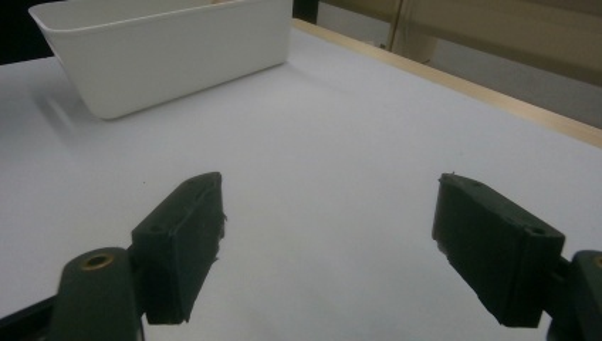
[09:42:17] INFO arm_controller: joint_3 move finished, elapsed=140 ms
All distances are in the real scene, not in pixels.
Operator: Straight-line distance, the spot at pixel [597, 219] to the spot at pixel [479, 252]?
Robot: 260 mm
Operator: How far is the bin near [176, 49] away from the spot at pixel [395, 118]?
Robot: 249 mm
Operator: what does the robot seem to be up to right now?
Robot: it's hard to say, since the gripper is just open over the table and isn't holding anything.
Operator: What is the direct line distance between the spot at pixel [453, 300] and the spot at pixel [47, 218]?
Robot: 292 mm
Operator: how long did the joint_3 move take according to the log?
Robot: 140 ms
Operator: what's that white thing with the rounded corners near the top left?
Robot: it looks like a plastic bin or tub.
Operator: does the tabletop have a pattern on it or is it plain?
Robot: it's plain, with no real pattern on it.
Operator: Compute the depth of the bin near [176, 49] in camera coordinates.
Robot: 324 mm
